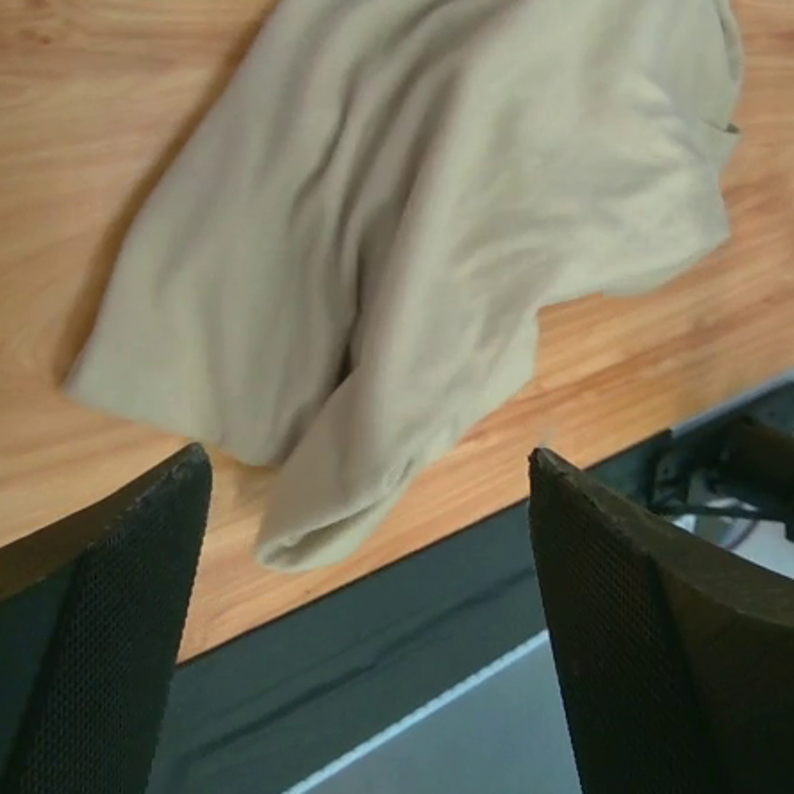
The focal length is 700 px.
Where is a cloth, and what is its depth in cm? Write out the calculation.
Pixel: (470, 132)
Edges: (264, 27), (534, 351)
Apparent size = sqrt((534 - 264)**2 + (351 - 27)**2) = 422 px
Real size ~ 16.0 cm
Distance from the camera = focal length * real size / apparent size = 700 * 16.0 / 422 = 26.5 cm
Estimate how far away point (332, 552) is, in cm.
28.2
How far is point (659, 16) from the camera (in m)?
0.30
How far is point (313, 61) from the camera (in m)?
0.27
